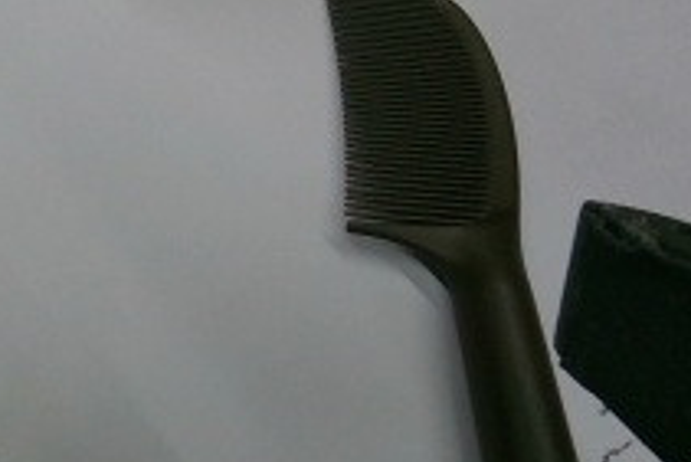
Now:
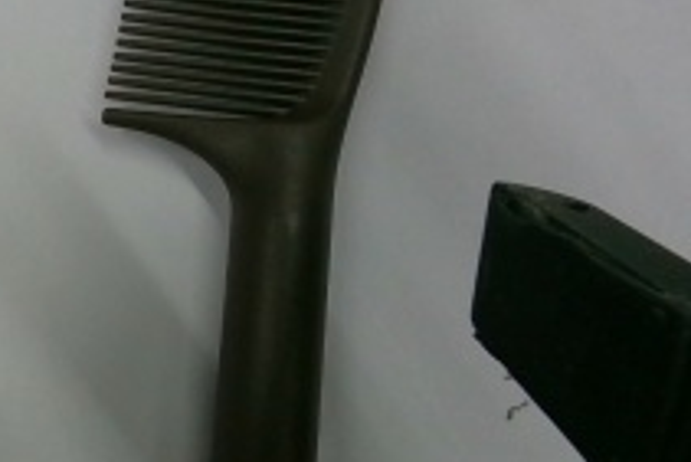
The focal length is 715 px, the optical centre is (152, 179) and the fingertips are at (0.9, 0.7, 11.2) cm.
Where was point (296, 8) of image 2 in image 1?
[460, 148]
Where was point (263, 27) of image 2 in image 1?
[440, 165]
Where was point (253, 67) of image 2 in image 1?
[441, 190]
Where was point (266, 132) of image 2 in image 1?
[465, 230]
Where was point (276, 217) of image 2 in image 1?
[489, 286]
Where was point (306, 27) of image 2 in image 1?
[470, 162]
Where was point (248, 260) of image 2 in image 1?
[475, 320]
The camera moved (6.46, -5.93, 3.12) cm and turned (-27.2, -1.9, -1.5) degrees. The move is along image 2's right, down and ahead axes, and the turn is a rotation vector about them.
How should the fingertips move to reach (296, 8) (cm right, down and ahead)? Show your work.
Same point in image 1: (460, 148)
Lens distortion: small
With the camera's turn undone = (460, 148) rotated by (27.2, 1.9, 1.5) degrees = (543, -222)
Parallax in x = 543 - 296 = 247 px
Pixels from centre = 543 - 152 = 391 px
Depth = (focal length × move right - pixels from centre × move ahead) / parallax = (715 × 6.46 - 391 × 3.12) / 247 = (4618.9 - 1219.92) / 247 = 3398.98 / 247 = 13.8 cm
Right of the camera = (x - centre x) × depth / focal length = (296 - 152) × 13.8 / 715 = 2.8 cm
Down from the camera = (y - centre y) × depth / focal length = (8 - 179) × 13.8 / 715 = -3.3 cm
Offset = (right, down, depth) - fingertips = (2.8, -3.3, 13.8) - (0.9, 0.7, 11.2) = (1.9, -4.0, 2.6) cm
Between the fingers? no
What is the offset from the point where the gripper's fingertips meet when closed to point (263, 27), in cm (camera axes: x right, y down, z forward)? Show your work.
Same point in image 1: (440, 165)
Lens distortion: small
With the camera's turn undone = (440, 165) rotated by (27.2, 1.9, 1.5) degrees = (514, -200)
Parallax in x = 514 - 263 = 251 px
Pixels from centre = 514 - 152 = 362 px
Depth = (focal length × move right - pixels from centre × move ahead) / parallax = (715 × 6.46 - 362 × 3.12) / 251 = (4618.9 - 1129.44) / 251 = 3489.46 / 251 = 13.9 cm
Right of the camera = (x - centre x) × depth / focal length = (263 - 152) × 13.9 / 715 = 2.2 cm
Down from the camera = (y - centre y) × depth / focal length = (27 - 179) × 13.9 / 715 = -3.0 cm
Offset = (right, down, depth) - fingertips = (2.2, -3.0, 13.9) - (0.9, 0.7, 11.2) = (1.3, -3.7, 2.7) cm
Between the fingers? no
